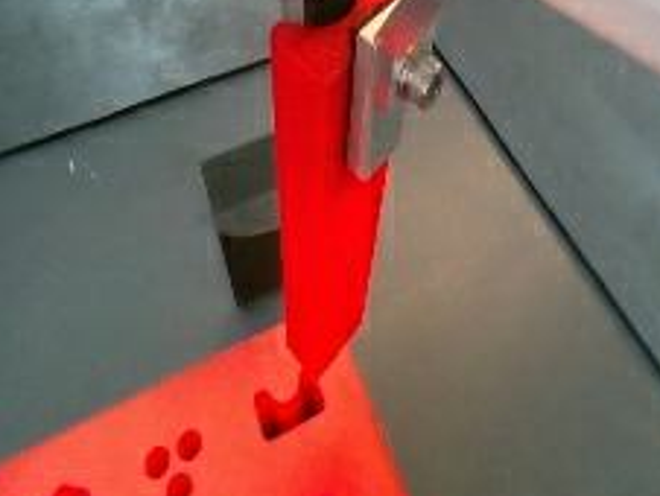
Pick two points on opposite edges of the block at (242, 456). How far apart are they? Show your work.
True size ≈ 22.9 cm
Opposite edges: (16, 456), (386, 456)
Size in pixels = 386 - 16 = 370 px
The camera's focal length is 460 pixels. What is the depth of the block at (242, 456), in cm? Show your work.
Depth = focal length · true size / size in pixels = 460 · 22.9 / 370 = 28.5 cm
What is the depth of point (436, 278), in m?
0.391
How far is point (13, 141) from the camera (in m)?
0.487
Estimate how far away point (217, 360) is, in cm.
30.9
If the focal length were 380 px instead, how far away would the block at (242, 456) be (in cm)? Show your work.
Depth = focal length · true size / size in pixels = 380 · 22.9 / 370 = 23.5 cm
